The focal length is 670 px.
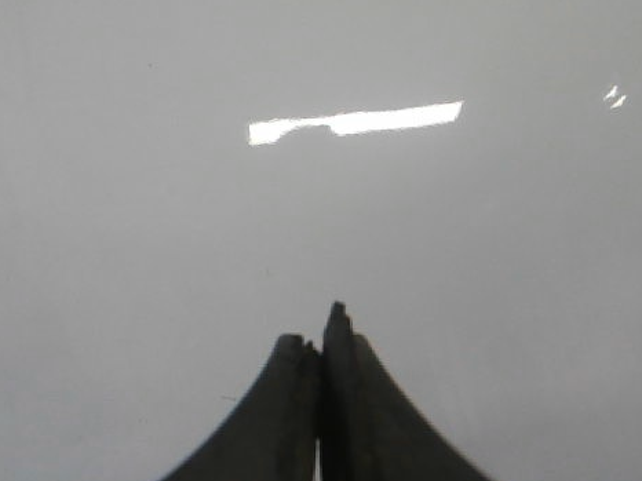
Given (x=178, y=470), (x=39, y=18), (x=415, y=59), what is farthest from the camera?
(x=415, y=59)

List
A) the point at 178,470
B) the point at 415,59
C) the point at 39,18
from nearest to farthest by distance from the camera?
1. the point at 178,470
2. the point at 39,18
3. the point at 415,59

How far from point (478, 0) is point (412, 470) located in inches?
13.85

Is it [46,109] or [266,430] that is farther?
[46,109]

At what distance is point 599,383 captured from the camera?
1.329ft

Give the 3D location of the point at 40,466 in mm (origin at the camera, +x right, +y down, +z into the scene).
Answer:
(-147, 118, 360)

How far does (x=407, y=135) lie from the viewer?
379mm

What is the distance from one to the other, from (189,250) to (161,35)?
4.50 inches

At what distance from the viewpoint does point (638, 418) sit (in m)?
0.410

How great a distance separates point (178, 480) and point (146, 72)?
0.314 meters

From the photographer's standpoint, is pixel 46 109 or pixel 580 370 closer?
pixel 46 109

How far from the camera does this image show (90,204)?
0.355m

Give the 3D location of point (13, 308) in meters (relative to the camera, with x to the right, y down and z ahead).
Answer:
(-0.159, 0.035, 0.352)

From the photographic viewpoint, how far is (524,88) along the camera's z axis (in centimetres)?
38.6

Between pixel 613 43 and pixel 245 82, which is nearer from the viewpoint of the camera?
pixel 245 82

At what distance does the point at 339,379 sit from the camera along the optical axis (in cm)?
10.8

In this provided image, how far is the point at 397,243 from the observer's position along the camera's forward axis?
1.253 feet

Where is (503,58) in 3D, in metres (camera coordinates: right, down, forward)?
(0.104, -0.104, 0.383)

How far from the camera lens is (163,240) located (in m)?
0.362

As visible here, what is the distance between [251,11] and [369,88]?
7.6 centimetres

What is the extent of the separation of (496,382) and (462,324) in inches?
1.60

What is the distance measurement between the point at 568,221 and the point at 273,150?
17.7 centimetres

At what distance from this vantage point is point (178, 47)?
0.357 m
